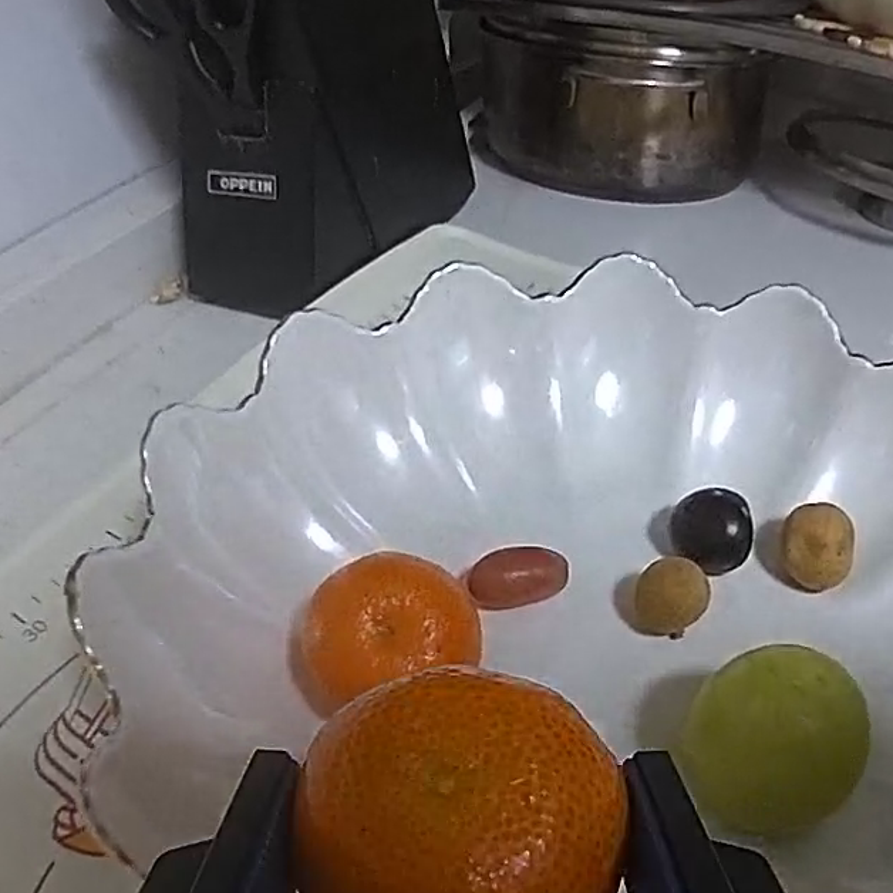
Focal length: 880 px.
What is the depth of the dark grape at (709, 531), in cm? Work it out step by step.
Real span: about 2.9 cm
Opposite edges: (667, 531), (754, 531)
Span in the image = 754 - 667 = 87 px
Distance = focal length * real span / span in the image = 880 * 2.9 / 87 = 29.3 cm
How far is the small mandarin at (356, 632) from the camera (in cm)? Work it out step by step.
Real span: about 5.1 cm
Opposite edges: (288, 656), (469, 593)
Span in the image = sqrt((469 - 288)^2 + (656 - 593)^2) = 192 px
Distance = focal length * real span / span in the image = 880 * 5.1 / 192 = 23.4 cm
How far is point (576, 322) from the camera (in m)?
0.30
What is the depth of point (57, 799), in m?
0.23
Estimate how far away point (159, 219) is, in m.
0.42
